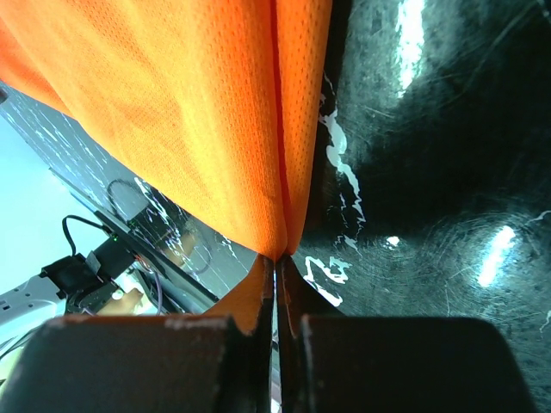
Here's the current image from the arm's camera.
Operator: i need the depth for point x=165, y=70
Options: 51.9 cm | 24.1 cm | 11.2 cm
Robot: 11.2 cm
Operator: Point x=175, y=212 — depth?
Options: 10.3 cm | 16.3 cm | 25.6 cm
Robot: 25.6 cm
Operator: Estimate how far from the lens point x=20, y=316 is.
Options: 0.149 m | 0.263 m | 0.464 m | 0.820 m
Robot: 0.464 m
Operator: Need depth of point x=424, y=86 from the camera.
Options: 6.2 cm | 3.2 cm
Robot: 6.2 cm
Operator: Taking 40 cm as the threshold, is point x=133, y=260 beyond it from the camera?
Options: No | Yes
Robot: Yes
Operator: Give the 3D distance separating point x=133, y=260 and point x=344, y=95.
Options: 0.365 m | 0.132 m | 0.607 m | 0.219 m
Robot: 0.607 m
